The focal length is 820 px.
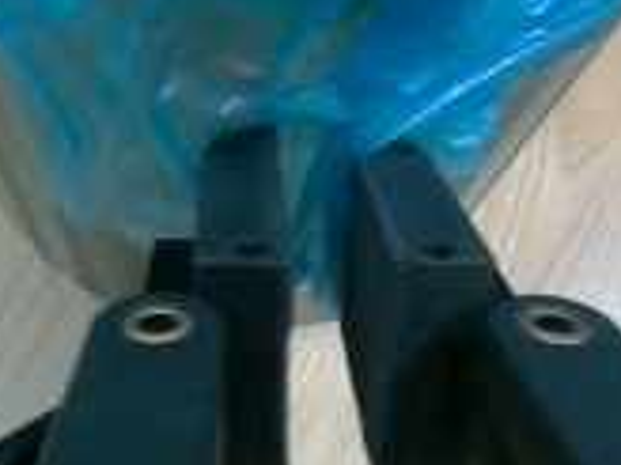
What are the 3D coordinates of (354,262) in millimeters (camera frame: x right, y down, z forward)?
(5, 4, 102)

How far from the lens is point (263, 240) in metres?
0.082

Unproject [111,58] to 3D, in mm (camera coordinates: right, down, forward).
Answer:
(-23, -20, 90)

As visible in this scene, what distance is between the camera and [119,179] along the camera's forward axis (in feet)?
0.386

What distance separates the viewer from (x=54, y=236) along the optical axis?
206 millimetres

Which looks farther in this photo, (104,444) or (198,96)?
(198,96)

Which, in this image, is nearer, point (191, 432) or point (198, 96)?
point (191, 432)

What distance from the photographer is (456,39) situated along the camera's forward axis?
0.307ft

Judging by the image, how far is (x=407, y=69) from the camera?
9.5cm

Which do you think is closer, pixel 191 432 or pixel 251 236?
pixel 191 432

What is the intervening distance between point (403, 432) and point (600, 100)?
230 mm

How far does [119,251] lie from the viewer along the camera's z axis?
0.618ft

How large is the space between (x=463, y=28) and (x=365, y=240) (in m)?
0.026

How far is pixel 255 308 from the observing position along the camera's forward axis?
79 mm

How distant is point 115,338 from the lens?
0.070 metres

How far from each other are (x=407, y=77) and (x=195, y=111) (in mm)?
25

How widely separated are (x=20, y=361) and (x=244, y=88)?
5.79 inches

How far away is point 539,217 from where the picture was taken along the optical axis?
26.0 centimetres

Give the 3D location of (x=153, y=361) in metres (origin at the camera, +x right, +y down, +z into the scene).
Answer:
(-0.013, 0.011, 0.068)

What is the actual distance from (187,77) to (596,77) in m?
0.234
